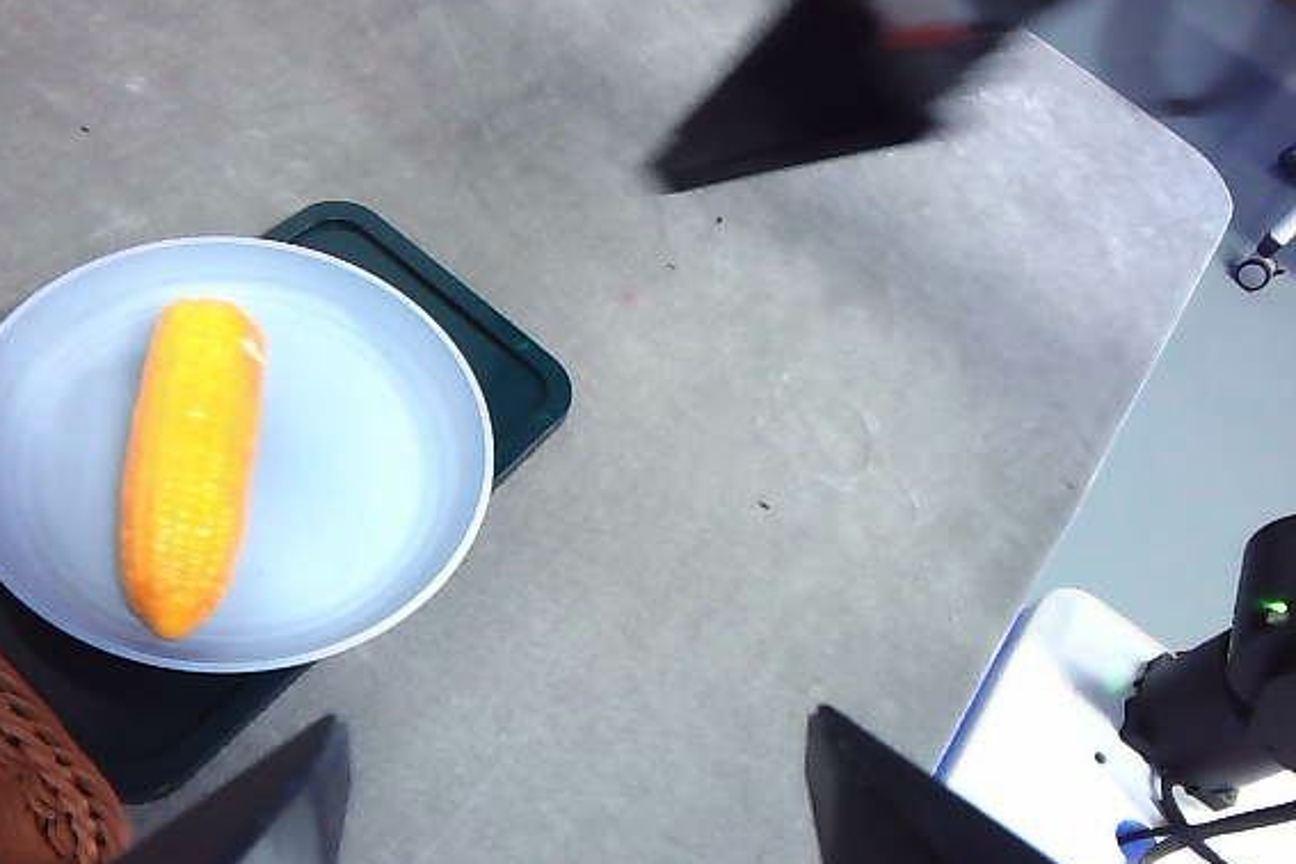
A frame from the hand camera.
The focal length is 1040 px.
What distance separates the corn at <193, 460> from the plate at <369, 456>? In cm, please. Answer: 8.4 centimetres.
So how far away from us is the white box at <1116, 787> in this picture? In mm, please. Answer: 473 millimetres.
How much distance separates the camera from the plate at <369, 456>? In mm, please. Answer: 453 millimetres.
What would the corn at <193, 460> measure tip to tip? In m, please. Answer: 0.139 metres.
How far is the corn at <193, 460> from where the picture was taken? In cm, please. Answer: 38.7 centimetres.
